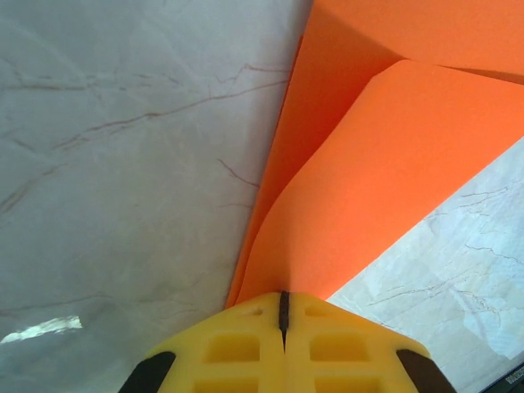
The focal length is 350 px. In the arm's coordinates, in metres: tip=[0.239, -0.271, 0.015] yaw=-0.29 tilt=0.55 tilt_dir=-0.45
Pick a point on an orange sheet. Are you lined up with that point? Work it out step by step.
Orange sheet: at (488, 20)
Going straight down, the gripper lands at: (279, 307)
Gap right in the picture ≈ 0.057 m
Gap up in the picture ≈ 0.068 m
Picture right, in the arm's axes = (cos(yaw), sin(yaw)) = (cos(-0.29), sin(-0.29)) = (0.958, -0.286)
Picture up, in the arm's axes = (-sin(yaw), cos(yaw)) = (0.286, 0.958)
Move = gap right · picture right + gap up · picture up = 0.057 · (0.958, -0.286) + 0.068 · (0.286, 0.958) = (0.074, 0.049) m
New position = tip + move = (0.239, -0.271) + (0.074, 0.049) = (0.313, -0.222) m
Distance to move = √(0.074² + 0.049²) = 0.089 m
Lined up (within 0.02 m)? 0.089 ≥ 0.02, so no
